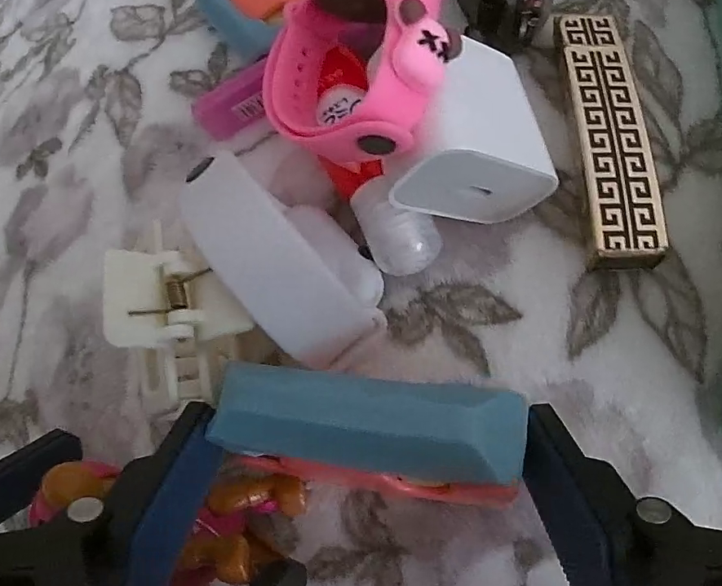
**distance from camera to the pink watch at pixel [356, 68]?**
14.0 cm

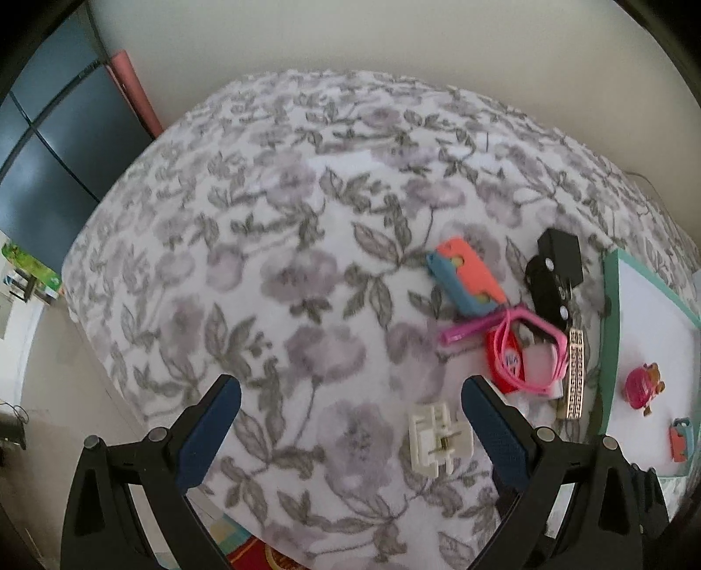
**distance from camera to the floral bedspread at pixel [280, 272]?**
24.5 cm

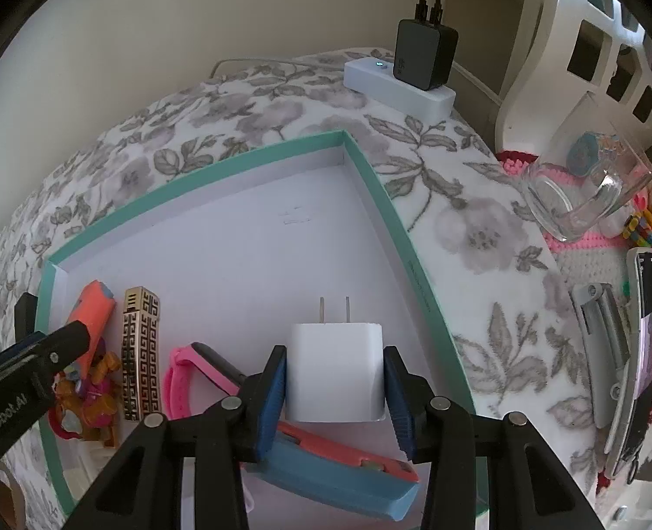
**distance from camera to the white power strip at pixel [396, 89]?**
21.0 cm

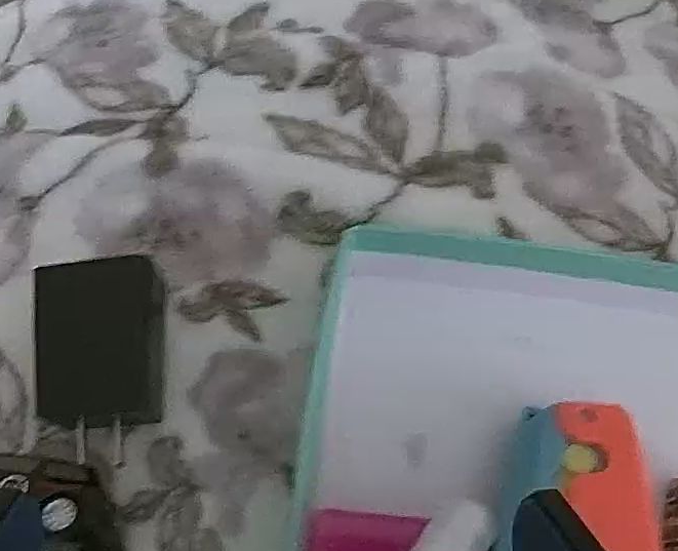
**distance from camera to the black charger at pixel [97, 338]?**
18.7 cm

